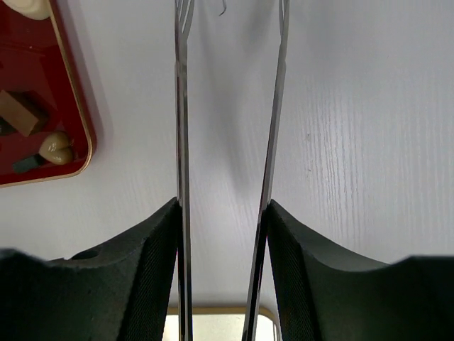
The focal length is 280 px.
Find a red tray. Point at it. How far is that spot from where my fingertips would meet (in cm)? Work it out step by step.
Where the fingertips would meet: pixel (222, 203), depth ≈ 14.9 cm
Red tray: pixel (37, 63), depth ≈ 23.2 cm
Forward = object depth - fingertip depth = 23.2 - 14.9 = 8.3 cm
Right of the fingertips ≈ -15.8 cm
Down from the fingertips ≈ -10.8 cm
Total distance = √(forward² + right² + down²) = √(8.3² + (-15.8)² + (-10.8)²) = 20.9 cm
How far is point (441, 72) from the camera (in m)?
0.21
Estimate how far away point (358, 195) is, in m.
0.24
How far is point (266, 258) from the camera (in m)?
0.26
